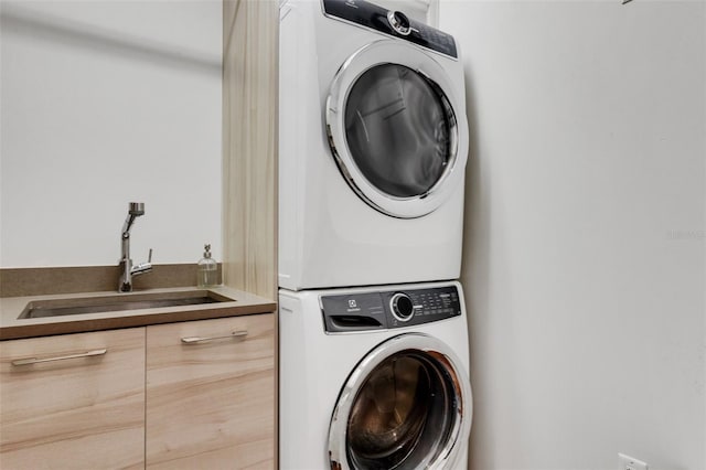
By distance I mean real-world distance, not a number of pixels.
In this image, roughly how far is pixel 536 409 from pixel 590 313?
395 millimetres

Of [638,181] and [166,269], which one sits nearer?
[638,181]

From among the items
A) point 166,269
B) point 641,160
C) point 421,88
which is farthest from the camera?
point 166,269

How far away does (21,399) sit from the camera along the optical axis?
100cm

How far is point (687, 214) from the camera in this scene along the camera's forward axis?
1.08 metres

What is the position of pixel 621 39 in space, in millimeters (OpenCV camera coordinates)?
(761, -555, 1214)

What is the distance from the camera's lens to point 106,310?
153 cm

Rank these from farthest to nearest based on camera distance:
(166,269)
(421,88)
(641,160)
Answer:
1. (166,269)
2. (421,88)
3. (641,160)

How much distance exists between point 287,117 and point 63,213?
983mm

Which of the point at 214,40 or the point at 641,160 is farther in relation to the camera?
the point at 214,40

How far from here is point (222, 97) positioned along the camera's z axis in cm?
192

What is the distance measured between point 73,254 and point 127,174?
367 millimetres

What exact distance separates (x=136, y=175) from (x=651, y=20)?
1818 millimetres

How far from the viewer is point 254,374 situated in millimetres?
1313

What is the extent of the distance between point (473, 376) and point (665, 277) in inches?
31.1

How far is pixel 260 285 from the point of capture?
1496mm

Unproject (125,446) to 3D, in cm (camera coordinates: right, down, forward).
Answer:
(-60, 55, 112)

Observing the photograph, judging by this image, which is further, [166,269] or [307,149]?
[166,269]

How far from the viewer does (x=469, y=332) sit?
170 cm

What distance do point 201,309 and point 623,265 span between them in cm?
121

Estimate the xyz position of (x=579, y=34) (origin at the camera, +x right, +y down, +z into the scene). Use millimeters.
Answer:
(699, -617, 1321)

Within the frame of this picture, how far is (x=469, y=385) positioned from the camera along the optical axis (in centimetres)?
151

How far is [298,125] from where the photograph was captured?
127 centimetres
